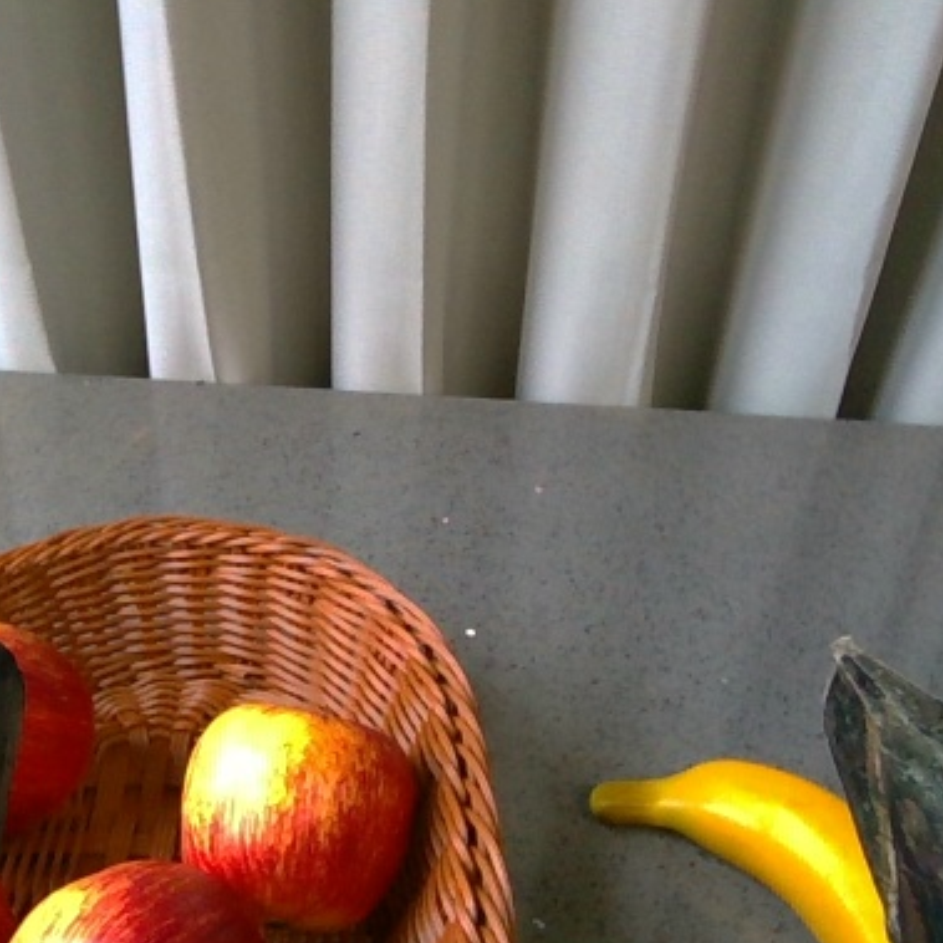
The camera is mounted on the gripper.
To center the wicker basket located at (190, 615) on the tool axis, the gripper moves 66 millimetres to the left and 199 millimetres down.
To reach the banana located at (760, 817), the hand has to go right.
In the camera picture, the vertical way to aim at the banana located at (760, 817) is down.
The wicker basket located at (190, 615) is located 336 millimetres from the end effector's fingertips.
